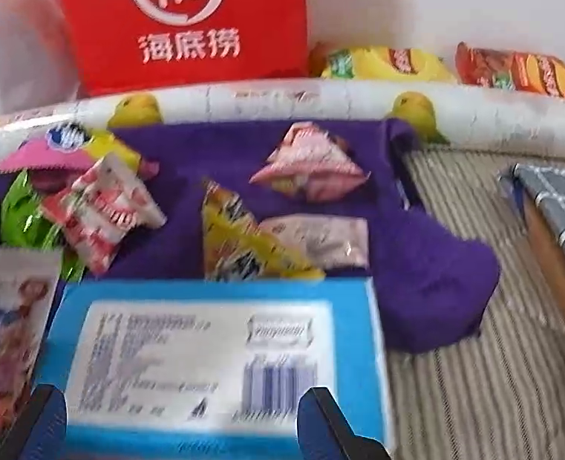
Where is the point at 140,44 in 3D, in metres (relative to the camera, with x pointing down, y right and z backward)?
(-0.179, -0.126, -0.397)

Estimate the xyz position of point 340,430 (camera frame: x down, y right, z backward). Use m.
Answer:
(0.043, 0.014, -0.093)

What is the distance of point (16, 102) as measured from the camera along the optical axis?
39.7 centimetres

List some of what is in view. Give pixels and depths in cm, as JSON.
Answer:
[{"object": "blue box", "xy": [218, 359], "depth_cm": 18.4}]

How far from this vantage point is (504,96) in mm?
400

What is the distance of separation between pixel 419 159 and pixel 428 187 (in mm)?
44

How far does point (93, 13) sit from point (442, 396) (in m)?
0.42

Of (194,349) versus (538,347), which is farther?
(538,347)

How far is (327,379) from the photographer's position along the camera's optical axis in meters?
0.18

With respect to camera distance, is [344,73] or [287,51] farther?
[344,73]

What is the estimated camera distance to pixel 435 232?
275 mm

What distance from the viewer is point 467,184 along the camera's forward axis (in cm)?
38.9

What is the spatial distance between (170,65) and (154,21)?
0.05 metres

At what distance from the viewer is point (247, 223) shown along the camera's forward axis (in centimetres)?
26.4

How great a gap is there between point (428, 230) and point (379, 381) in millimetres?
128

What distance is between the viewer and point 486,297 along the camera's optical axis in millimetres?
246

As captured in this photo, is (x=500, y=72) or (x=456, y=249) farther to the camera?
(x=500, y=72)

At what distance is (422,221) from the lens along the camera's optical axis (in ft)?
0.94
